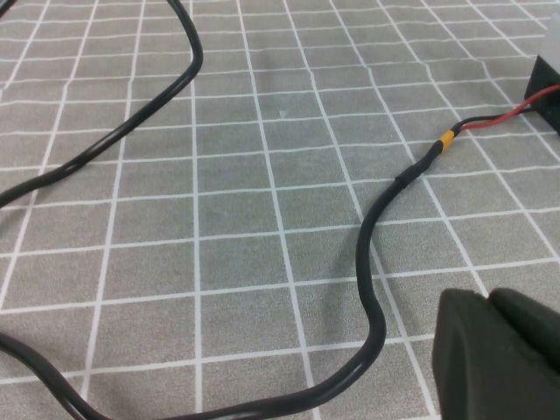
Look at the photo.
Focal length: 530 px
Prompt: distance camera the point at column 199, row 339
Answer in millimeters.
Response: About 255 mm from the camera.

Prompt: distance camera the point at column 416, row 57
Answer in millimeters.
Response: About 445 mm from the camera.

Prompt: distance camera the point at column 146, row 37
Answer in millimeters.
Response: About 486 mm from the camera.

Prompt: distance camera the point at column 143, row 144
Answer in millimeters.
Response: About 369 mm from the camera.

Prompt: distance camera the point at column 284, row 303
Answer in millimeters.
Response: About 267 mm from the camera.

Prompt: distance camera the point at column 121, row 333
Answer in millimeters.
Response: About 260 mm from the camera.

